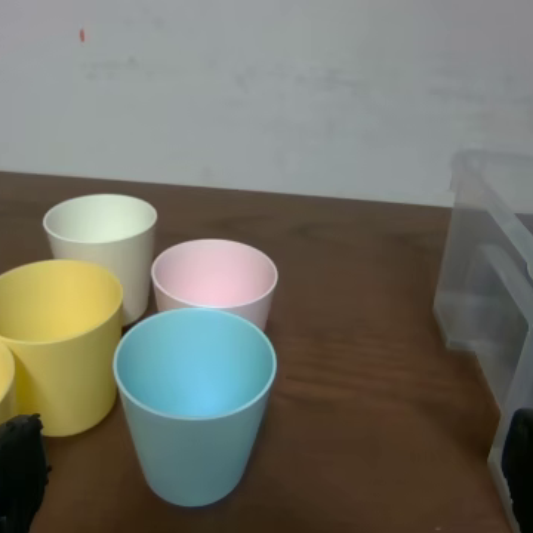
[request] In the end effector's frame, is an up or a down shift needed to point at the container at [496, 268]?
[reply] down
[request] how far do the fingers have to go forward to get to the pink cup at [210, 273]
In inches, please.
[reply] 9.0
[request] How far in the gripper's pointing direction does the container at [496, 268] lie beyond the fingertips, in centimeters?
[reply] 18.7
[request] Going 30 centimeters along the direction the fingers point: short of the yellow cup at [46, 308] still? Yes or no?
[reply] No.
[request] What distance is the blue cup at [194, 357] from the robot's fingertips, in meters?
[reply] 0.182
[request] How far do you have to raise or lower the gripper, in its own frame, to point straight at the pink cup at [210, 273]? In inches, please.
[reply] 3.1 down
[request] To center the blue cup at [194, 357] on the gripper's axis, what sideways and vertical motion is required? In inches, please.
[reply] 1.6 to the left / 3.7 down
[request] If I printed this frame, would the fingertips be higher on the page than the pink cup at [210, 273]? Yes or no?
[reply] No.
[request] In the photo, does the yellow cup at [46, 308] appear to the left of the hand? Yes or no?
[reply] Yes.
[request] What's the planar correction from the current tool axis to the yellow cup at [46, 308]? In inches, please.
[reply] 5.3 to the left / 3.2 down
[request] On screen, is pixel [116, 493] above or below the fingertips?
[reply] Below.
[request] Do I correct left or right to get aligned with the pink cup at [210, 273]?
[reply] left
